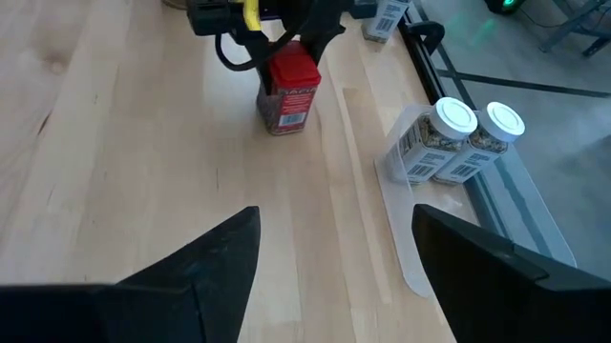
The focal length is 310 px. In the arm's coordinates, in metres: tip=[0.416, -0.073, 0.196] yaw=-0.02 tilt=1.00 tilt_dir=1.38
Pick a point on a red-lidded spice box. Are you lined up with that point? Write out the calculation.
Red-lidded spice box: at (283, 108)
Where the gripper would land if it went straight down: (256, 323)
Offset right in the picture ≈ 0.000 m
Offset up in the picture ≈ 0.192 m
Picture right, in the arm's axes = (cos(yaw), sin(yaw)) = (cos(-0.02), sin(-0.02)) = (1.000, -0.020)
Picture up, in the arm's axes = (-sin(yaw), cos(yaw)) = (0.020, 1.000)
Move = offset right × picture right + offset up × picture up = 0.000 × (1.000, -0.020) + 0.192 × (0.020, 1.000) = (0.004, 0.192) m
New position = tip + move = (0.416, -0.073) + (0.004, 0.192) = (0.420, 0.119) m
Length of the move = √(0.004² + 0.192²) = 0.192 m
Lined up (within 0.02 m)? 0.192 ≥ 0.02, so no
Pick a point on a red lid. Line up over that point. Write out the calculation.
Red lid: at (293, 70)
Where the gripper would land if it went straight down: (256, 323)
Offset right in the picture ≈ 0.002 m
Offset up in the picture ≈ 0.211 m
Picture right, in the arm's axes = (cos(yaw), sin(yaw)) = (cos(-0.02), sin(-0.02)) = (1.000, -0.020)
Picture up, in the arm's axes = (-sin(yaw), cos(yaw)) = (0.020, 1.000)
Move = offset right × picture right + offset up × picture up = 0.002 × (1.000, -0.020) + 0.211 × (0.020, 1.000) = (0.006, 0.211) m
New position = tip + move = (0.416, -0.073) + (0.006, 0.211) = (0.422, 0.138) m
Length of the move = √(0.006² + 0.211²) = 0.211 m
Lined up already (within 0.02 m)? 0.211 ≥ 0.02, so no
